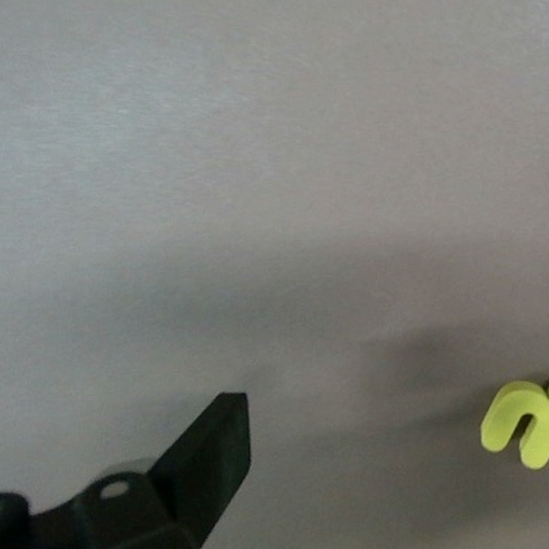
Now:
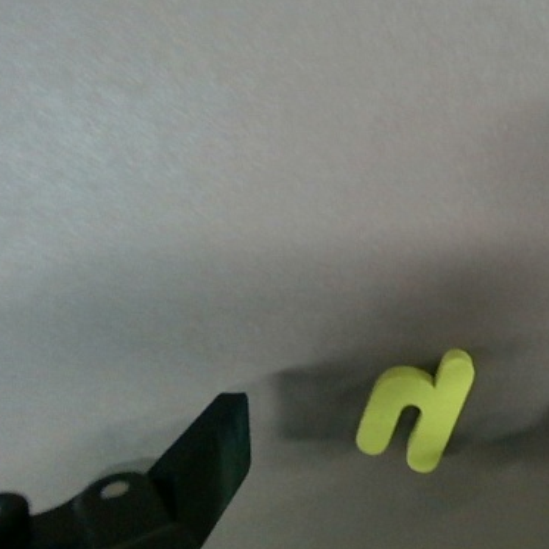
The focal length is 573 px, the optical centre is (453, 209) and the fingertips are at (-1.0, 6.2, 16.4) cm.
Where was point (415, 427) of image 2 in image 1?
[530, 431]
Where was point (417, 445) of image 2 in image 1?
[530, 446]
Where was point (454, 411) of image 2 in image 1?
out of view
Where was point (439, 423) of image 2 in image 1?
out of view
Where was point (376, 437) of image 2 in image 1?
[497, 437]
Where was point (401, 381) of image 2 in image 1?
[521, 394]
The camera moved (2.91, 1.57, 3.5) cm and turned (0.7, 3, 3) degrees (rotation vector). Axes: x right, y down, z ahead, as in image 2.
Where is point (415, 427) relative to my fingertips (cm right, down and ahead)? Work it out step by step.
Same point in image 1: (530, 431)
Lens distortion: small
With the camera's turn undone = (530, 431) rotated by (-0.7, -3, -3) degrees = (512, 434)
Shift in x = 512 - 415 = 97 px
Pixels from centre = 512 - 453 = 59 px
Depth = (focal length · move right - pixels from centre · move ahead) / shift = (573 · 2.91 - 59 · 3.5) / 97 = (1667.43 - 206.5) / 97 = 1460.93 / 97 = 15.1 cm
Right of the camera = (x - centre x) · depth / focal length = (415 - 453) · 15.1 / 573 = -1.0 cm
Down from the camera = (y - centre y) · depth / focal length = (427 - 209) · 15.1 / 573 = 5.7 cm
Offset = (right, down, depth) - fingertips = (-1.0, 5.7, 15.1) - (-1.0, 6.2, 16.4) = (0.0, -0.5, -1.3) cm
Is that point where the fingertips would close? yes
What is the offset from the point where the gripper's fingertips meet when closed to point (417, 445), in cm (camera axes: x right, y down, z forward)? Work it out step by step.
Same point in image 1: (530, 446)
Lens distortion: small
With the camera's turn undone = (530, 446) rotated by (-0.7, -3, -3) degrees = (512, 449)
Shift in x = 512 - 417 = 95 px
Pixels from centre = 512 - 453 = 59 px
Depth = (focal length · move right - pixels from centre · move ahead) / shift = (573 · 2.91 - 59 · 3.5) / 95 = (1667.43 - 206.5) / 95 = 1460.93 / 95 = 15.4 cm
Right of the camera = (x - centre x) · depth / focal length = (417 - 453) · 15.4 / 573 = -1.0 cm
Down from the camera = (y - centre y) · depth / focal length = (445 - 209) · 15.4 / 573 = 6.3 cm
Offset = (right, down, depth) - fingertips = (-1.0, 6.3, 15.4) - (-1.0, 6.2, 16.4) = (0.0, 0.1, -1.0) cm
Is that point where the fingertips would close? yes
